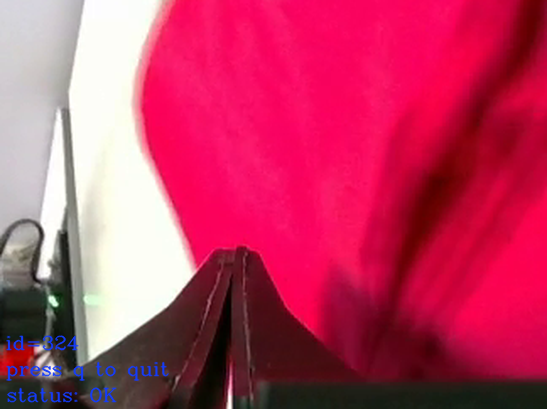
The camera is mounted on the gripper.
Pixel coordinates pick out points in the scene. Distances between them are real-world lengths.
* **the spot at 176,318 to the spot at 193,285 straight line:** 0.7 inches
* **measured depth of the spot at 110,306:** 20.0 inches
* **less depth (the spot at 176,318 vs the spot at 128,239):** the spot at 176,318
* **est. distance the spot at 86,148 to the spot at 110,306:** 8.8 inches
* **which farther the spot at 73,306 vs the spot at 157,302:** the spot at 73,306
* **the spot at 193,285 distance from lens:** 4.6 inches
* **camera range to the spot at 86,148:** 26.4 inches
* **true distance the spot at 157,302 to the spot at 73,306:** 11.7 inches
